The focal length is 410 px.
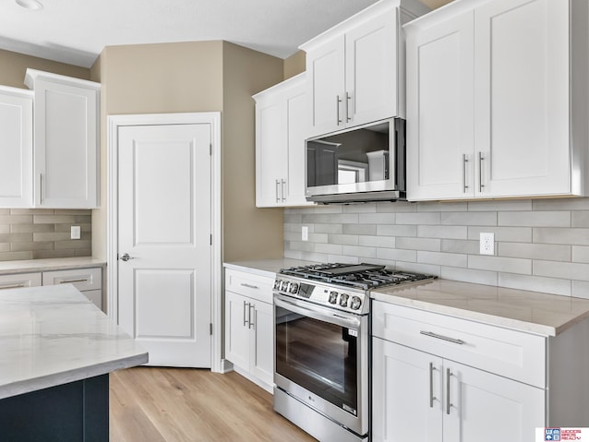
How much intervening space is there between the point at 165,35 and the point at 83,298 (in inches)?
92.3

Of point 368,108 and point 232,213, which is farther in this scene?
point 232,213

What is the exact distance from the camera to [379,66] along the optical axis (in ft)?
7.51

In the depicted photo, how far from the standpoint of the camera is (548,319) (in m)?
1.48

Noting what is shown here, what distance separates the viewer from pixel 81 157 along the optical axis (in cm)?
353

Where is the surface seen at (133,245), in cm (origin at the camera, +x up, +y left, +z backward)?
(-21, 136, -341)

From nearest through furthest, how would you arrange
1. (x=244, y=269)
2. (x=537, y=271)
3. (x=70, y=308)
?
(x=70, y=308), (x=537, y=271), (x=244, y=269)

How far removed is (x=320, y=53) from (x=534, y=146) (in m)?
1.47

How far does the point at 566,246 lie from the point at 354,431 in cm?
138

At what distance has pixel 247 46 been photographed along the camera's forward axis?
138 inches

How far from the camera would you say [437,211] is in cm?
245

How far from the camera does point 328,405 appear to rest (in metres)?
2.22

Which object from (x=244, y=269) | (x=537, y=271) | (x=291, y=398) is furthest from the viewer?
(x=244, y=269)

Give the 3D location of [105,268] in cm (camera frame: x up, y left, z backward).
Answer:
(-41, 161, -346)

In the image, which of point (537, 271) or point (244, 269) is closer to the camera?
point (537, 271)

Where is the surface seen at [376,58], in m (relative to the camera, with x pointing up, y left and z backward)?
(0.92, -0.46, -2.31)

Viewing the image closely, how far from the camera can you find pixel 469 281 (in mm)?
2291

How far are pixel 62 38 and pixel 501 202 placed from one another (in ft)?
11.6

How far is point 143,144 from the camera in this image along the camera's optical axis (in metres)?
3.41

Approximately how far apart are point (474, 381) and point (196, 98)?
9.51ft

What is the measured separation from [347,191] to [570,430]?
4.99 feet

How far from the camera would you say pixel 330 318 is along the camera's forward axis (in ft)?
7.19

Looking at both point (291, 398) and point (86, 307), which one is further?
point (291, 398)
